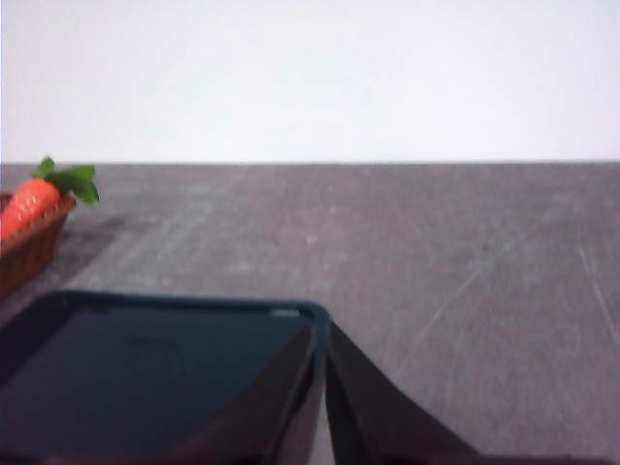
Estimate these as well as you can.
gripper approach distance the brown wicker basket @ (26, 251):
26.9 cm
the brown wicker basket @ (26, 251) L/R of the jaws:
left
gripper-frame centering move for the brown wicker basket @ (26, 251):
left: 27.0 cm and down: 9.3 cm
